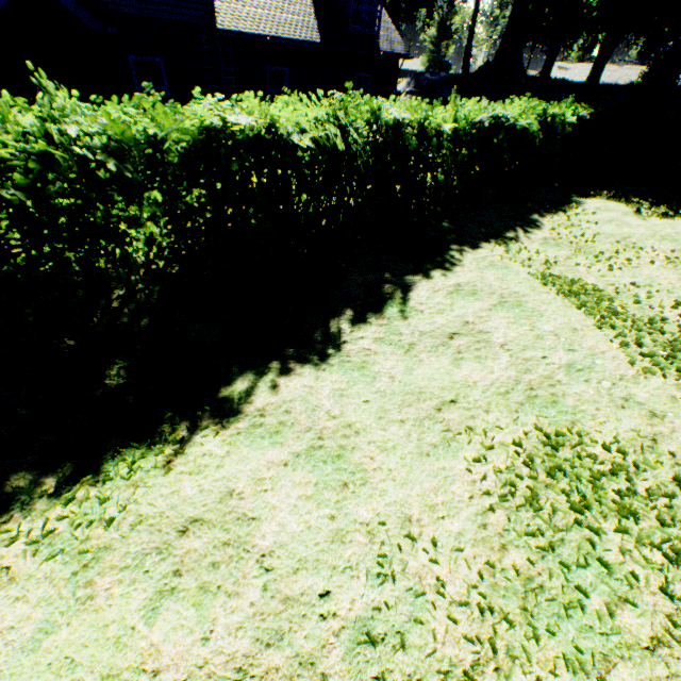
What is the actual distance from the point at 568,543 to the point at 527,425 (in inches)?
50.4

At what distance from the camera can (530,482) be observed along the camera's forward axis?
3.29m

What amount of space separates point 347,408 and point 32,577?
9.56 ft

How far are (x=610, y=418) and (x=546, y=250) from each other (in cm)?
517

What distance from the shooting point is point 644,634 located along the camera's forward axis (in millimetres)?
2414

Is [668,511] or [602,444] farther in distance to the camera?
[602,444]

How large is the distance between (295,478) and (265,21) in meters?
16.5

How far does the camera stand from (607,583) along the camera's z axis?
262 centimetres

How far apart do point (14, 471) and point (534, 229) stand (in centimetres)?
1036

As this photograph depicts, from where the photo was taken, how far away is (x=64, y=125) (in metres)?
3.39

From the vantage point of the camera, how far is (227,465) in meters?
3.24

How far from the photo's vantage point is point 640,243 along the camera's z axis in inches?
325

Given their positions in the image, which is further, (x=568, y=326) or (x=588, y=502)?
(x=568, y=326)

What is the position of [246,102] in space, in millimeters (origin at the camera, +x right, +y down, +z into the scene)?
(-1597, -4032, 5773)

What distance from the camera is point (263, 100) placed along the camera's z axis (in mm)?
13867

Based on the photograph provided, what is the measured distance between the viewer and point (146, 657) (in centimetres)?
220

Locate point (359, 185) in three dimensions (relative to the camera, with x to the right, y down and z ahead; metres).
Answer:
(0.35, -2.87, 6.31)

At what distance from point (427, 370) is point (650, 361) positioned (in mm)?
2983

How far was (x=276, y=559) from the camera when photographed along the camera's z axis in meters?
2.61

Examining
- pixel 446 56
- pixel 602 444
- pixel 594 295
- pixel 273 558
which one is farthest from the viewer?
pixel 446 56

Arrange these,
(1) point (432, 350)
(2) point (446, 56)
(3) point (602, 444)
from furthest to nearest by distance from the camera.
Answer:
1. (2) point (446, 56)
2. (1) point (432, 350)
3. (3) point (602, 444)

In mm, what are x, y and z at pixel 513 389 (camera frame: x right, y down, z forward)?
(2188, 626, 4309)
